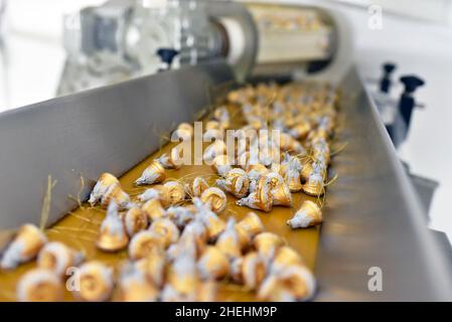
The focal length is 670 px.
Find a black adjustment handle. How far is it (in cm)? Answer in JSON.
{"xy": [408, 97], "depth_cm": 109.7}
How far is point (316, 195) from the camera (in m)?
0.638
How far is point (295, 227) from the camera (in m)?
0.558
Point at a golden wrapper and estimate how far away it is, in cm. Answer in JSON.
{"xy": [112, 231], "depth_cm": 48.8}
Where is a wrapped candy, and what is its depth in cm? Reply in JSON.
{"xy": [289, 285], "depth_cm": 43.8}
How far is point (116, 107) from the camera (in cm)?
70.5
